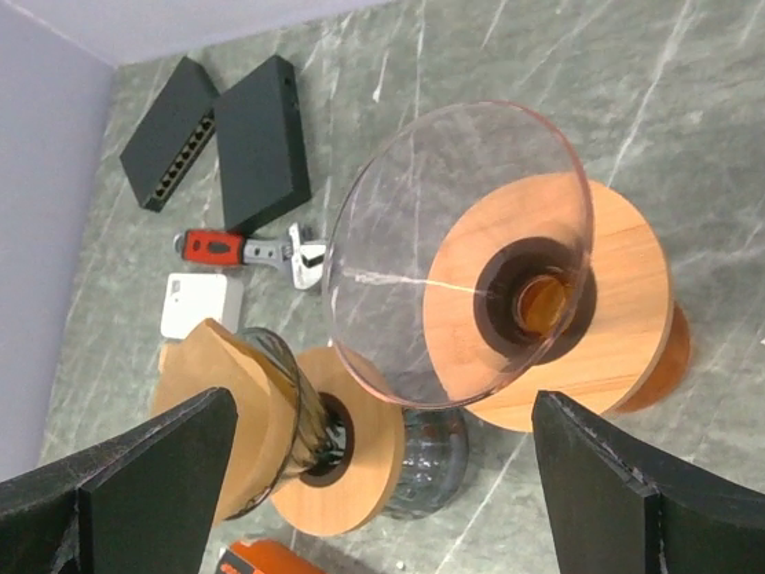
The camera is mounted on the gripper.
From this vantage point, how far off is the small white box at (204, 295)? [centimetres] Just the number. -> 61.6
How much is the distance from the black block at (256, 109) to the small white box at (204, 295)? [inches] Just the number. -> 7.7
